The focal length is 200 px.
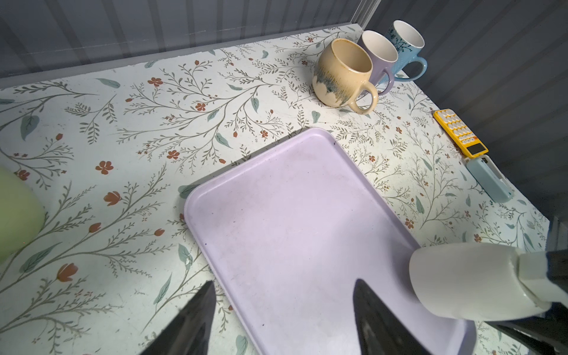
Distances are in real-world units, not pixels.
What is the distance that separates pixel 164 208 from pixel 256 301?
0.149 meters

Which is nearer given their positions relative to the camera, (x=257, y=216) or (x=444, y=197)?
(x=257, y=216)

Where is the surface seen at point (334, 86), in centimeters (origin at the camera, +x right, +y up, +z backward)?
(8.7, 14.9, -35.3)

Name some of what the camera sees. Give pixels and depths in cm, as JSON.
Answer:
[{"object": "tray", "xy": [292, 215], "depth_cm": 28.5}, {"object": "mug", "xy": [461, 282], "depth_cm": 22.7}]

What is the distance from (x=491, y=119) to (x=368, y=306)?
69.1cm

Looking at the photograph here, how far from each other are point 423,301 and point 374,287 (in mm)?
59

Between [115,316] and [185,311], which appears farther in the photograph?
[115,316]

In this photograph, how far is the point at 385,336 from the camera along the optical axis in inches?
2.56

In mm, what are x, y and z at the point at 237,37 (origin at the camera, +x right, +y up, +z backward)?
(-103, 288, -439)

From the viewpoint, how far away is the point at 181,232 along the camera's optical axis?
0.236 metres

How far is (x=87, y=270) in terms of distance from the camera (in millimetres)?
198

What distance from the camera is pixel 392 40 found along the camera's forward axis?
1.398 feet

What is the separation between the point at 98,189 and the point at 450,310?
43.5 centimetres

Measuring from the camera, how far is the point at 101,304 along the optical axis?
191mm

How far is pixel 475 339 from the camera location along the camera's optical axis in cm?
28.4

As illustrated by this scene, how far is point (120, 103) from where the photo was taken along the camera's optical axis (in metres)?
0.278

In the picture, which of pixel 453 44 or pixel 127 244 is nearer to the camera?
pixel 127 244

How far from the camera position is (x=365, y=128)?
1.378 feet
